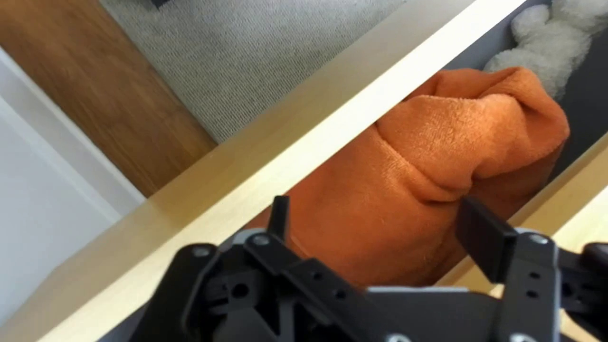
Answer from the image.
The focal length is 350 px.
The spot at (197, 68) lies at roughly 833 millimetres from the camera.
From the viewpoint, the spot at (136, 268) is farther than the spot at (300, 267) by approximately 92 millimetres.
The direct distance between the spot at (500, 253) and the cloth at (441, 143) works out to 153 millimetres.
